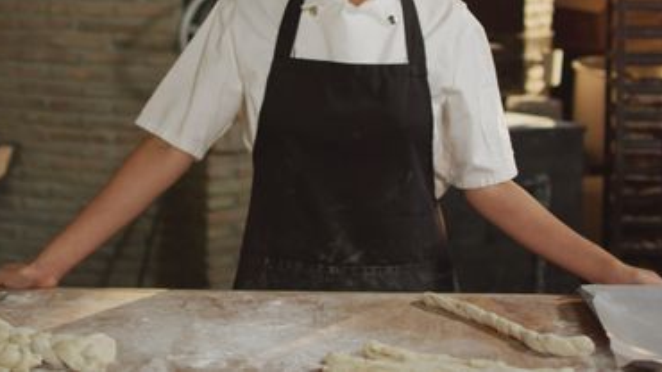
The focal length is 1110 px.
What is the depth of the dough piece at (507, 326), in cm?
166.9
